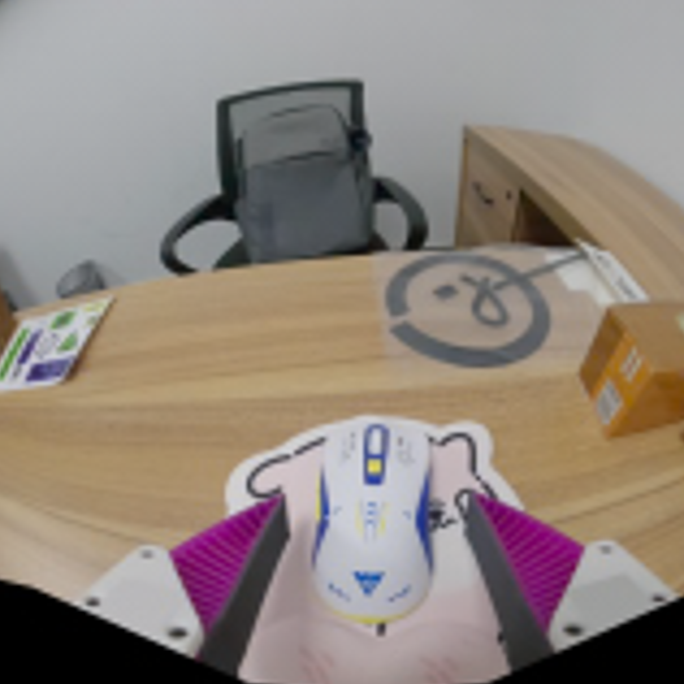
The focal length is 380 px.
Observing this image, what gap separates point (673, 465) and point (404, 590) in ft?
0.754

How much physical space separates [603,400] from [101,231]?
5.791ft

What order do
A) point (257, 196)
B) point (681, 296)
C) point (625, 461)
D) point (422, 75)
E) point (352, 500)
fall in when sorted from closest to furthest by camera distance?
point (352, 500) → point (625, 461) → point (681, 296) → point (257, 196) → point (422, 75)

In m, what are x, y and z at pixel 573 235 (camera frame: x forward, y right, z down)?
(0.504, 0.364, -0.173)

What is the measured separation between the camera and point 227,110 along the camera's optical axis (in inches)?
33.16

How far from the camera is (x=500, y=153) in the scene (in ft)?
2.540

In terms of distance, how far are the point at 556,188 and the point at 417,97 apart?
714 mm

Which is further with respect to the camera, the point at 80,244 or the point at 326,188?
the point at 80,244

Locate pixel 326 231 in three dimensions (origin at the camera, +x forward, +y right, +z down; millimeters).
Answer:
(829, -36, -248)

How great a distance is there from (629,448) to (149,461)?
35.5 centimetres

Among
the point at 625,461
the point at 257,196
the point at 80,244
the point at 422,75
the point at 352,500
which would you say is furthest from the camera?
the point at 80,244

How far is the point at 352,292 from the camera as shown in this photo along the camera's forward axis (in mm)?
365

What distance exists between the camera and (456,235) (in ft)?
4.017

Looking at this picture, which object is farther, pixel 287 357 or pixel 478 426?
pixel 287 357

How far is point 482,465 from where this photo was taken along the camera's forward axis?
221 mm

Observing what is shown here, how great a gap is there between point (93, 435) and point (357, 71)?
1238mm

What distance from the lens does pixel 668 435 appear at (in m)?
0.213

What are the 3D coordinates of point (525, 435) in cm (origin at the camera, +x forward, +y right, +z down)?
(23.6, 12.7, 6.4)

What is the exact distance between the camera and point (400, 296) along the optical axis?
1.144ft

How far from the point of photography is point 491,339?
0.991 feet

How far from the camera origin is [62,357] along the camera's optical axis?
32.4 centimetres

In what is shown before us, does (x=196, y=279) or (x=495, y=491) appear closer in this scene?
(x=495, y=491)

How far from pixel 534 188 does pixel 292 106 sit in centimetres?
65.1
